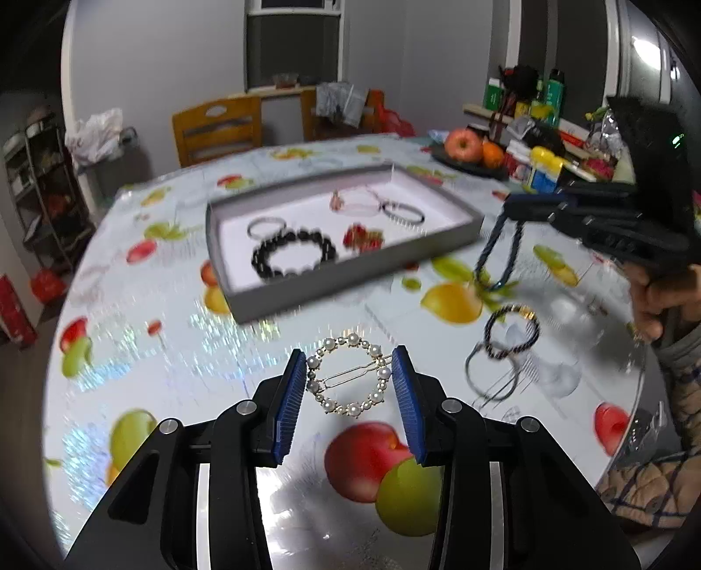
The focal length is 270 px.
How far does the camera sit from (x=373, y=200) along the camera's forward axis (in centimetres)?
37.5

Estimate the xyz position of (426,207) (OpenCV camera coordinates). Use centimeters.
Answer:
(11.0, -12.0, 36.9)

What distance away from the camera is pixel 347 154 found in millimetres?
556

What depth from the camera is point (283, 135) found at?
121.1 centimetres

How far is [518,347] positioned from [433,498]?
0.14 m

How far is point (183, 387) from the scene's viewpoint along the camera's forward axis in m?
0.16

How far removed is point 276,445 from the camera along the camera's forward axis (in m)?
0.07

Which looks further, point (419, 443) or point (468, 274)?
point (468, 274)

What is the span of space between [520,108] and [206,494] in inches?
50.04

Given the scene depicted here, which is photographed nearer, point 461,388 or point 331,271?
point 461,388

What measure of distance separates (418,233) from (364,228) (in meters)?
0.07

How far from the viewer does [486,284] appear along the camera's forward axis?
25.1 centimetres

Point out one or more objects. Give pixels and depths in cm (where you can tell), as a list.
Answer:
- tray (350, 272): 23.2 cm
- pearl clip (348, 379)
- bead chain (500, 258)

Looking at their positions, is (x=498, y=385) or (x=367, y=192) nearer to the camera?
(x=498, y=385)

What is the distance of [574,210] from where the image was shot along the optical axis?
12.7cm

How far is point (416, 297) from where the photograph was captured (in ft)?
0.79

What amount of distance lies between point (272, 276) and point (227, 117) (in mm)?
1134

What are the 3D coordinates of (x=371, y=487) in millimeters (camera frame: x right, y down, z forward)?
(12, 115, 126)
